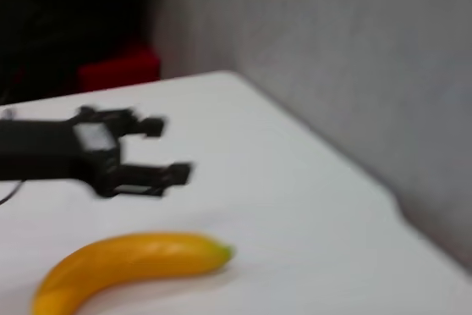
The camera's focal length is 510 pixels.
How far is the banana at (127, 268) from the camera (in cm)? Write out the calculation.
Physical size ~ 16.8 cm
Edge pixels: (32, 314), (201, 234)
Apparent size = sqrt((201 - 32)**2 + (314 - 234)**2) = 187 px
Depth = focal length * physical size / apparent size = 510 * 16.8 / 187 = 45.8 cm
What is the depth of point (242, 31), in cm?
87.9
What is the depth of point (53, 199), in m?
0.604
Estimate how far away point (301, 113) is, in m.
0.766
